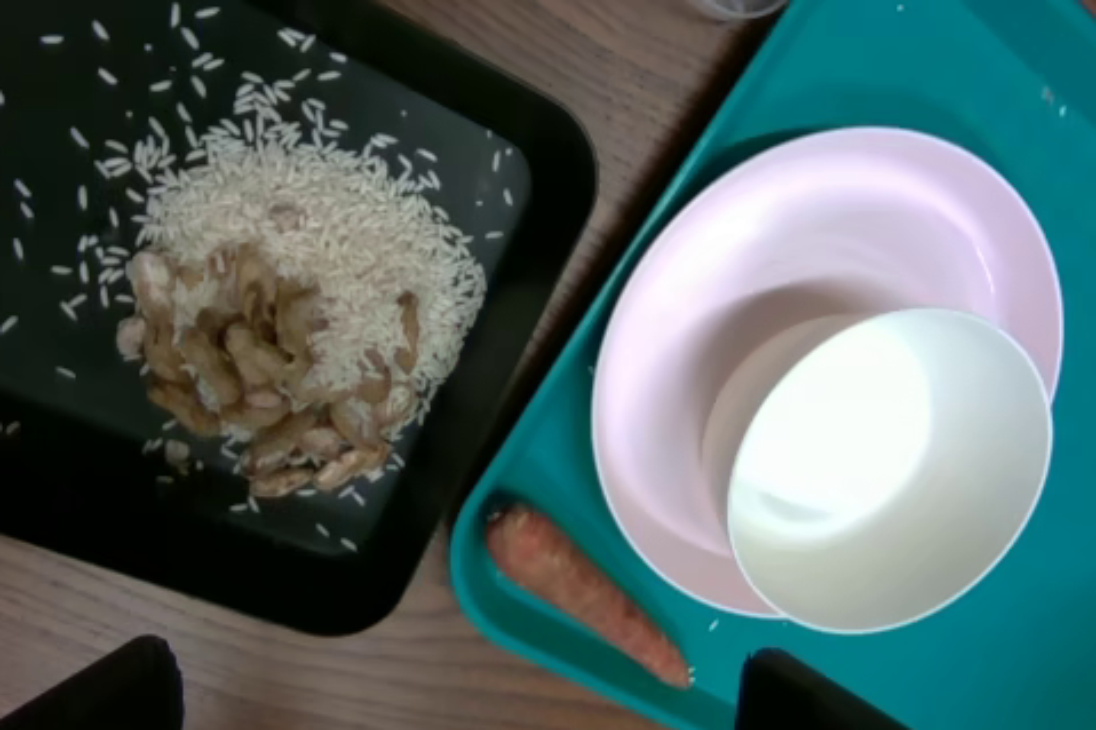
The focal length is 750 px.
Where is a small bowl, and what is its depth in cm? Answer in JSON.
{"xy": [895, 447], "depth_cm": 29.4}
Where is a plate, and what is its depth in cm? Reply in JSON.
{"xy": [863, 220], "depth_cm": 26.9}
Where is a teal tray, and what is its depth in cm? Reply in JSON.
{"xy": [1037, 678], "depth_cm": 35.6}
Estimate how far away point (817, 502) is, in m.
0.30
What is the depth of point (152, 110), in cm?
23.0
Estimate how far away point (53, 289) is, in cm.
24.1
